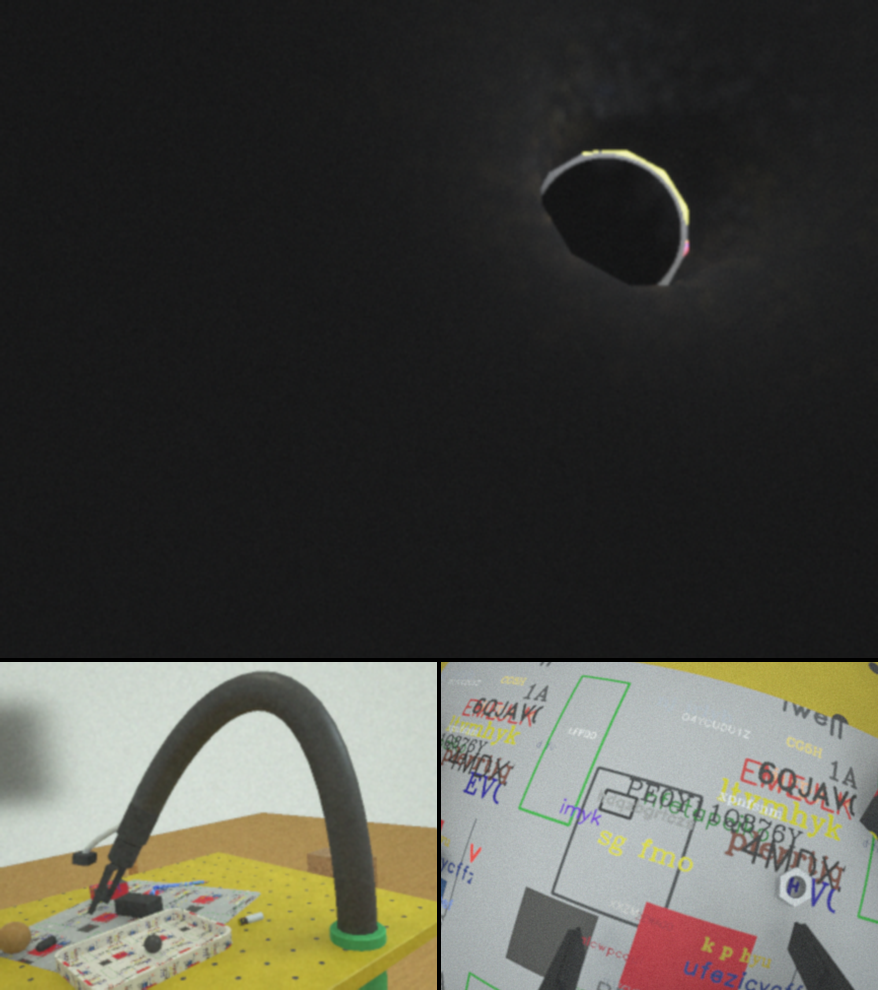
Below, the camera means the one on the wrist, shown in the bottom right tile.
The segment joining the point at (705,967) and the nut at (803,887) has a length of 48 mm.
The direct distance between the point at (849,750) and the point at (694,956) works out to 115 mm.
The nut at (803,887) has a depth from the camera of 108 mm.
